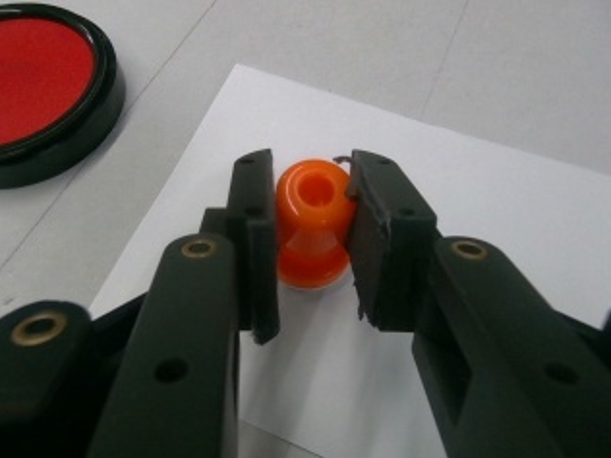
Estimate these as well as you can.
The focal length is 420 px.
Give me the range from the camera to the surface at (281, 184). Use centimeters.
Roughly 10.2 centimeters.
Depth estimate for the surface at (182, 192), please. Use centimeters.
About 12.6 centimeters from the camera.
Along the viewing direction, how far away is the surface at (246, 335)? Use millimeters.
109 millimeters, roughly.
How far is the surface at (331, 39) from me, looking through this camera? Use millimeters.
158 millimeters from the camera.
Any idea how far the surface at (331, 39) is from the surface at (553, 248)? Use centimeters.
That's roughly 10.4 centimeters.
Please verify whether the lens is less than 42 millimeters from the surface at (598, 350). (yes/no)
no
